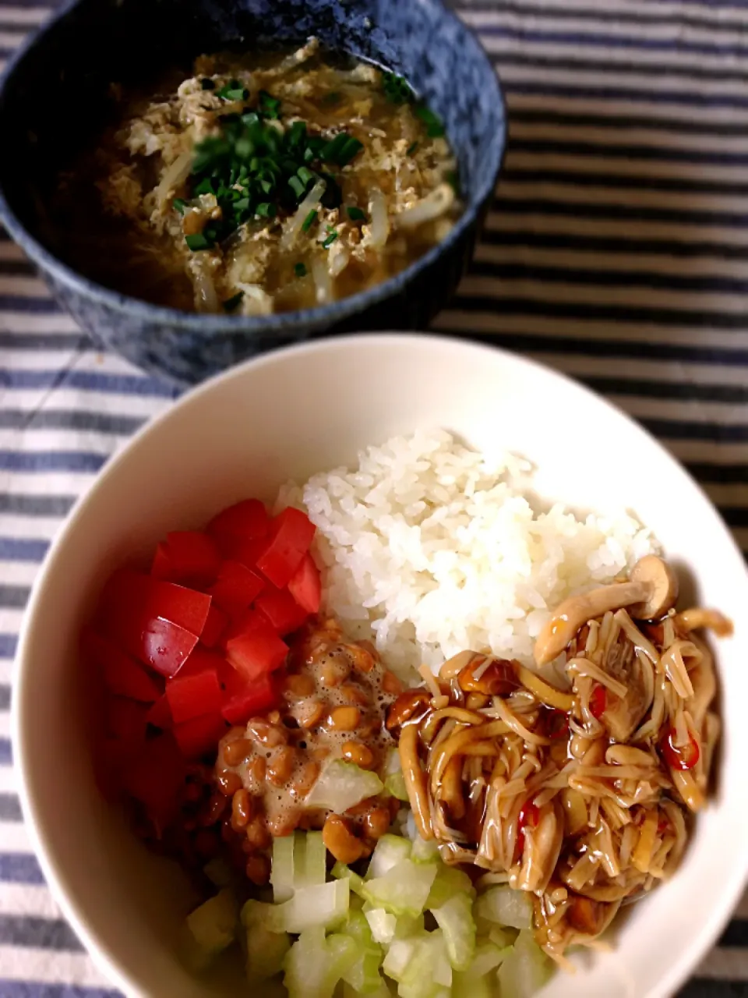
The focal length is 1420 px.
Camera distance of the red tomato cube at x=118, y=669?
The depth is 29.4 centimetres.
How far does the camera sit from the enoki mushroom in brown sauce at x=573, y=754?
28.2 centimetres, roughly.
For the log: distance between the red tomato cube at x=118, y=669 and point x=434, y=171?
Around 14.9 centimetres.
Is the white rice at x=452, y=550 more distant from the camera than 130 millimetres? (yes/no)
yes
